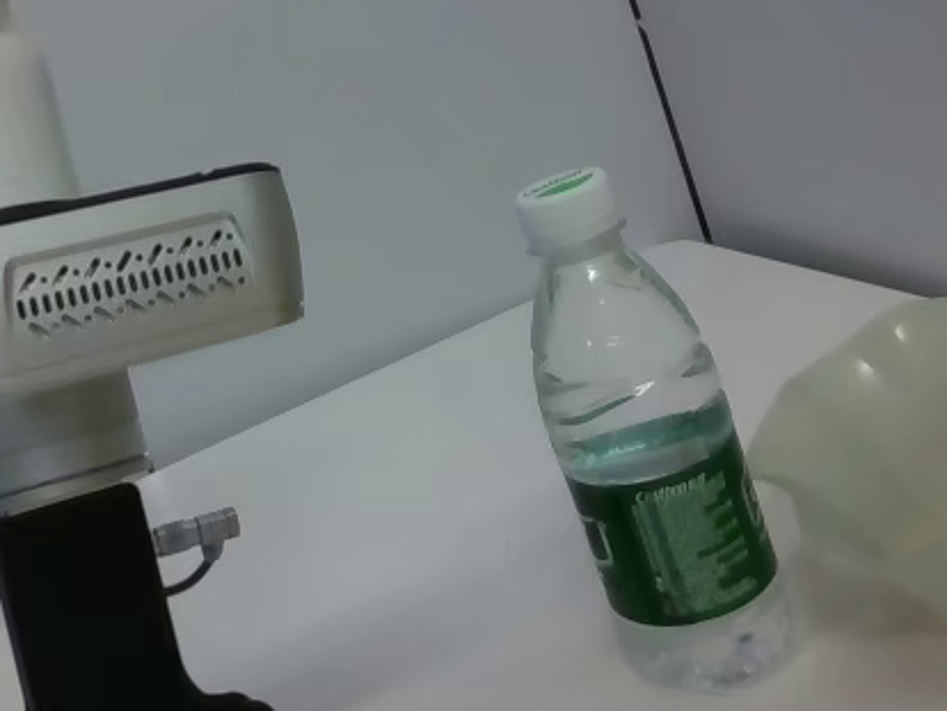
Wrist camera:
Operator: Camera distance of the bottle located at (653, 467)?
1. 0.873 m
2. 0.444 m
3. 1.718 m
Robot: 2
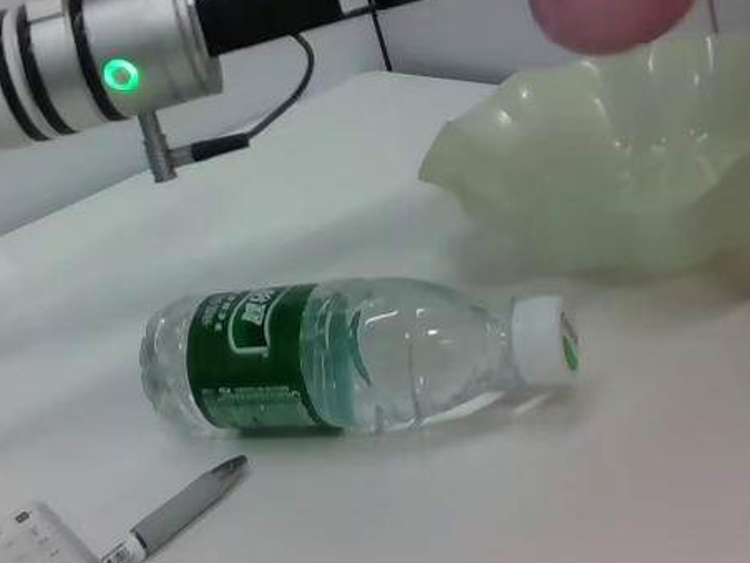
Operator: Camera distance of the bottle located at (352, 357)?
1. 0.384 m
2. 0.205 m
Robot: 1
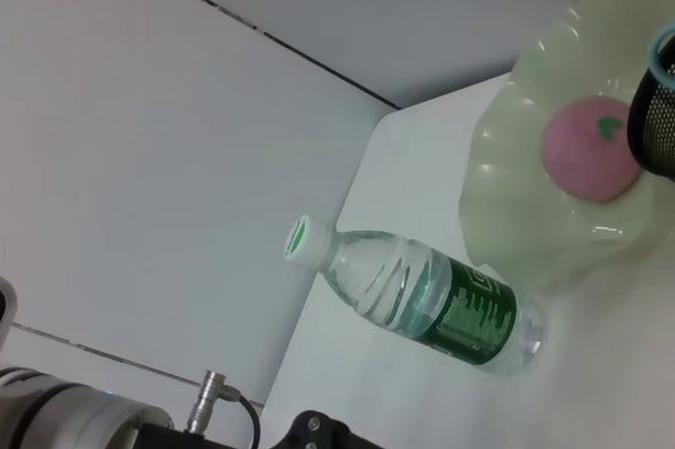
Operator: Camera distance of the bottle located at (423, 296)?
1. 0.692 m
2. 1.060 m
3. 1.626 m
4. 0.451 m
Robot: 4
